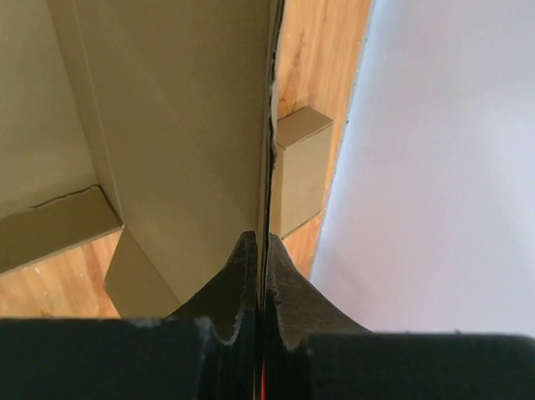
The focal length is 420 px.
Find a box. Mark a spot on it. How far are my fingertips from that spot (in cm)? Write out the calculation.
Where the fingertips would meet: at (260, 240), depth ≈ 14.9 cm
Box: at (305, 127), depth ≈ 55.8 cm
Ahead = object depth - fingertip depth = 55.8 - 14.9 = 40.9 cm
Right of the fingertips ≈ 5.8 cm
Down from the fingertips ≈ -10.4 cm
Distance = √(ahead² + right² + down²) = √(40.9² + 5.8² + (-10.4)²) = 42.6 cm
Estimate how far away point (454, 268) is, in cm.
66.9
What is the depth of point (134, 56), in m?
0.188
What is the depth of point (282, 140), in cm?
53.5
